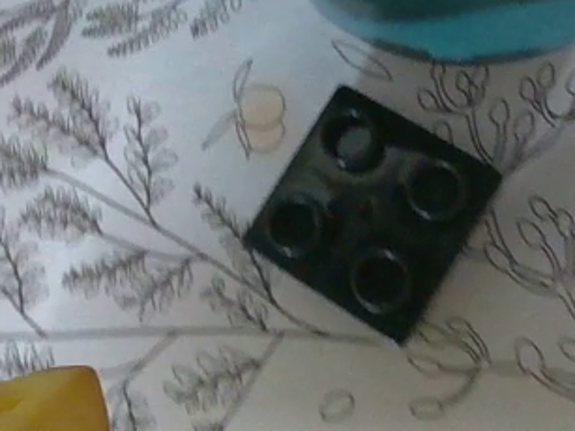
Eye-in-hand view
**Question:** I want to know how far the black four-stud brick is from the camera. Reply in plain English.
**Answer:** The distance from the camera to the black four-stud brick is 11.6 centimeters.

**Question:** Does the black four-stud brick measure less than 1.5 centimeters from side to side?
**Answer:** No.

